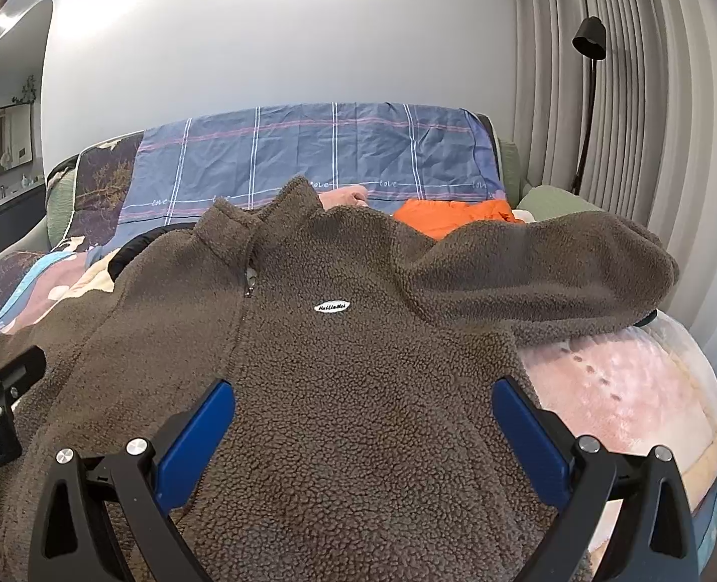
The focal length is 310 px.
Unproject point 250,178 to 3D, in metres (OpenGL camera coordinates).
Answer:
(-0.404, 0.416, -1.050)

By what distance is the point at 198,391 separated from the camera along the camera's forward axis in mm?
243

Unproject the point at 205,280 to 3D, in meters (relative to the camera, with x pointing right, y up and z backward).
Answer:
(-0.214, 0.015, -0.395)

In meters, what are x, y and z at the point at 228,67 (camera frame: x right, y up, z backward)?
(-0.597, 1.006, -1.033)

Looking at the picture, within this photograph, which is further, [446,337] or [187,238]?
[187,238]

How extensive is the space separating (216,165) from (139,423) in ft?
3.57

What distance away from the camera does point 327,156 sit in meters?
1.09

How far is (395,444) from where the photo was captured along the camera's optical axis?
7.92 inches

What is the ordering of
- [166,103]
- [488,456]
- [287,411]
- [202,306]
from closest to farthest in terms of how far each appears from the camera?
[488,456]
[287,411]
[202,306]
[166,103]

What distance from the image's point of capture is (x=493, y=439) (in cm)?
20.0

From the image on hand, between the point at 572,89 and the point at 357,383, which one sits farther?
the point at 572,89

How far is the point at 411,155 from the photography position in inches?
44.63

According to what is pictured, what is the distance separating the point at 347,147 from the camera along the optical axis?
3.622 feet

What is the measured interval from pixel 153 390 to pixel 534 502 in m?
0.33

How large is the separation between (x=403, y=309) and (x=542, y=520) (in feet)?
0.84

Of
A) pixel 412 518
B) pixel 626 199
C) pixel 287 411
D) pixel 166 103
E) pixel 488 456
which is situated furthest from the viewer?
pixel 166 103

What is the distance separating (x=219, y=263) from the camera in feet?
1.33

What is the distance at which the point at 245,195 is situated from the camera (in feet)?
3.42

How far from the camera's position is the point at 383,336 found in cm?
30.8

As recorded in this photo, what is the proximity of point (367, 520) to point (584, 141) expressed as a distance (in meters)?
1.49

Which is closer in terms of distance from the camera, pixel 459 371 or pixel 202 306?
pixel 459 371

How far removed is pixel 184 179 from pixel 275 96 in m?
0.54

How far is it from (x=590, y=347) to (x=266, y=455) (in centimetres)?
36.4
